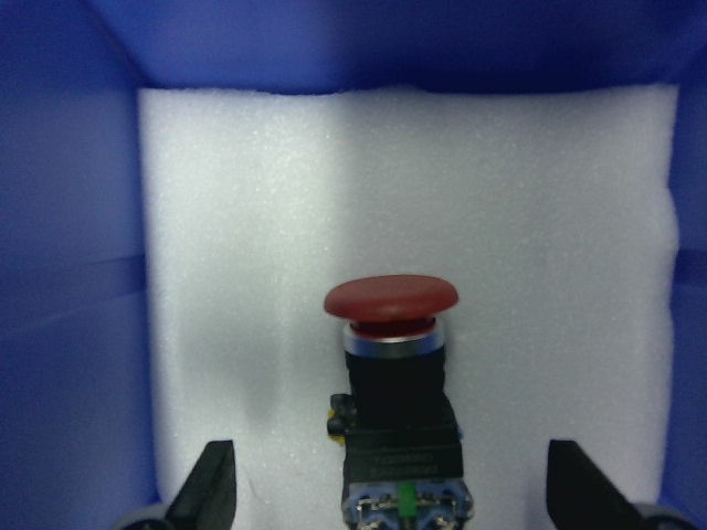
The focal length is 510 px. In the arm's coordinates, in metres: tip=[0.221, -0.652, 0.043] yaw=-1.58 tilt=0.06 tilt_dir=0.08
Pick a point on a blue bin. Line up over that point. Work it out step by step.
Blue bin: at (66, 275)
Spot straight below the gripper: (396, 450)
Error right in the image: about -0.087 m
Error up in the image: about 0.058 m
Image right, in the arm's axes = (cos(yaw), sin(yaw)) = (cos(-1.58), sin(-1.58)) = (-0.009, -1.000)
Image up, in the arm's axes = (-sin(yaw), cos(yaw)) = (1.000, -0.009)
Move = error right * image right + error up * image up = -0.087 * (-0.009, -1.000) + 0.058 * (1.000, -0.009) = (0.059, 0.086) m
Goal = tip + move = (0.221, -0.652) + (0.059, 0.086) = (0.280, -0.566) m
Length of the move = sqrt(0.059^2 + 0.086^2) = 0.104 m
Lined up before moving (within 0.02 m)? 0.104 >= 0.02, so no
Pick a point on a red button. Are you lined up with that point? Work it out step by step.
Red button: at (398, 388)
Spot straight below the gripper: (396, 450)
Error right in the image: about 0.000 m
Error up in the image: about 0.024 m
Image right, in the arm's axes = (cos(yaw), sin(yaw)) = (cos(-1.58), sin(-1.58)) = (-0.009, -1.000)
Image up, in the arm's axes = (-sin(yaw), cos(yaw)) = (1.000, -0.009)
Move = error right * image right + error up * image up = 0.000 * (-0.009, -1.000) + 0.024 * (1.000, -0.009) = (0.024, 0.000) m
Goal = tip + move = (0.221, -0.652) + (0.024, 0.000) = (0.245, -0.652) m
Length of the move = sqrt(0.024^2 + 0.000^2) = 0.024 m
Lined up (within 0.02 m)? 0.024 >= 0.02, so no
